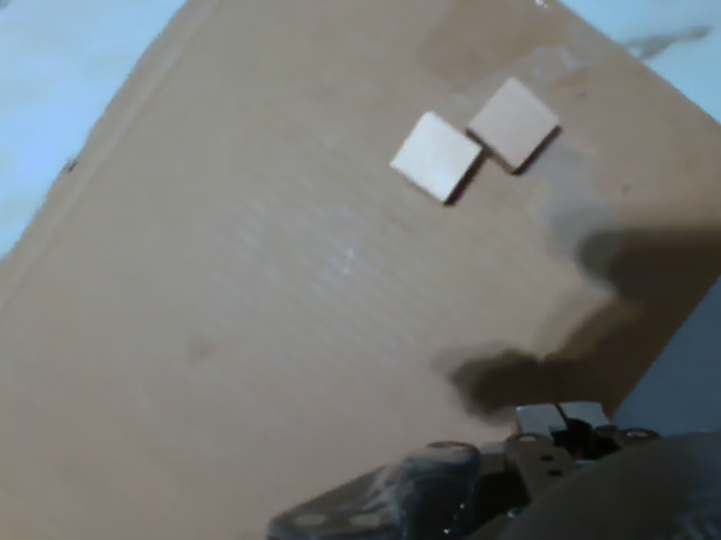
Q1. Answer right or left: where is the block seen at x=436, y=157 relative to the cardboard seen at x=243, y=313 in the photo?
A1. right

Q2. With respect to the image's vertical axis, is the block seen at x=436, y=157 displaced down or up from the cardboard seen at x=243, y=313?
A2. up

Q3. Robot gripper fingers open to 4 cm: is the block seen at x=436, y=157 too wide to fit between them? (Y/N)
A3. N

